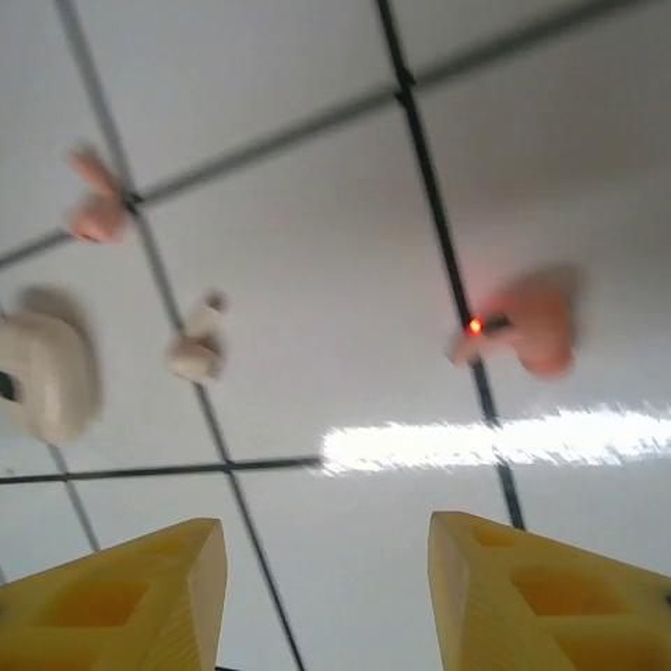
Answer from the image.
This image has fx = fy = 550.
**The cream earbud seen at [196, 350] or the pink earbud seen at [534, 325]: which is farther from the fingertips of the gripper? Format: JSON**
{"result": "cream earbud"}

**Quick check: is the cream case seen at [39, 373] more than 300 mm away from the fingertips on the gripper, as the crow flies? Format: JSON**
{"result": false}

